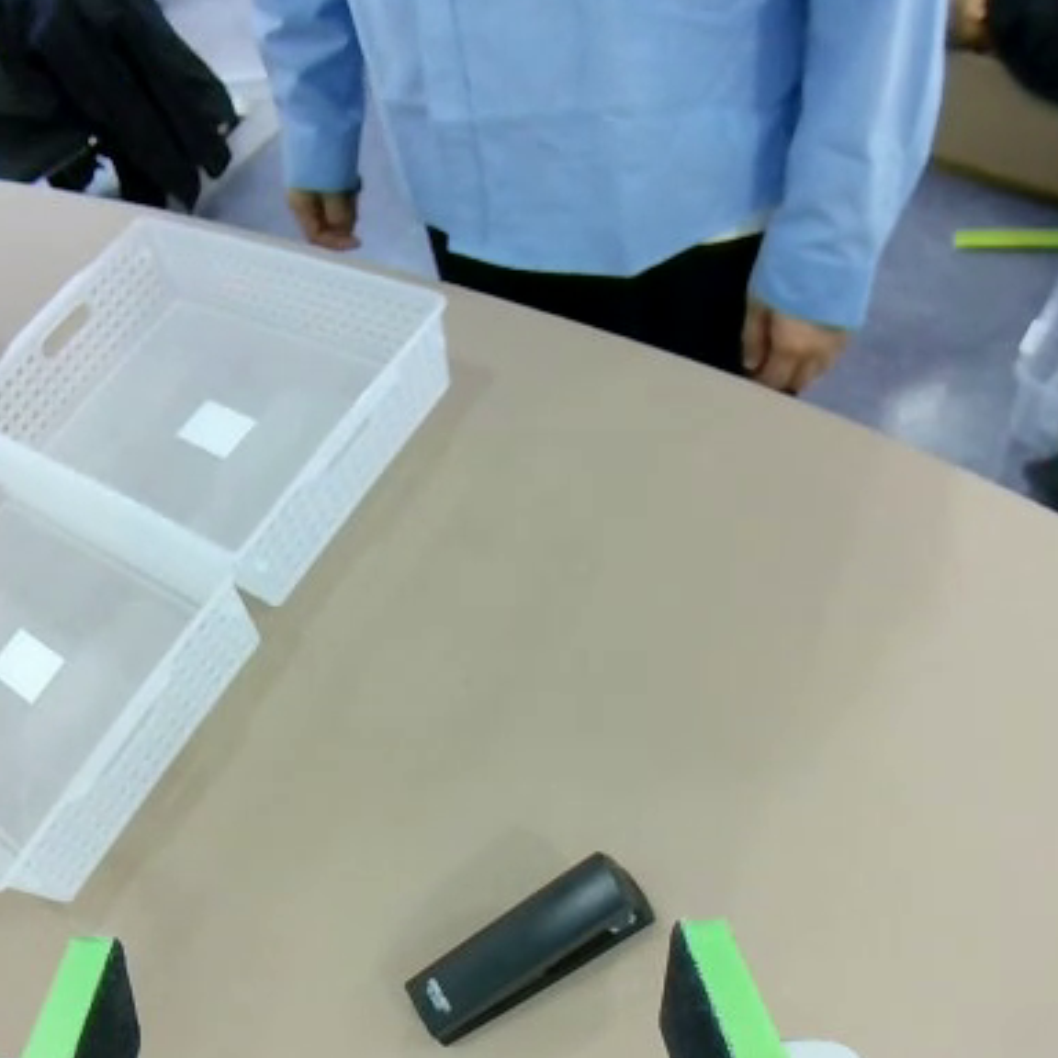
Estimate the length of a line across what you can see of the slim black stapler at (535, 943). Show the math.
Physical size ≈ 11.6 cm
Edges: (418, 1018), (635, 880)
Size in the image = √((635 - 418)² + (1018 - 880)²) = 257 px
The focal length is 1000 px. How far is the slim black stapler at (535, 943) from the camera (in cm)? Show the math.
Depth = focal length · physical size / size in the image = 1000 · 11.6 / 257 = 45.1 cm
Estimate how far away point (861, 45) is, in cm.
45.3
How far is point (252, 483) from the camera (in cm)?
64.5
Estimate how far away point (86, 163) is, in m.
2.306
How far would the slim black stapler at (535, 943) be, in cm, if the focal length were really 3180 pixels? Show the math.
Depth = focal length · physical size / size in the image = 3180 · 11.6 / 257 = 143.5 cm
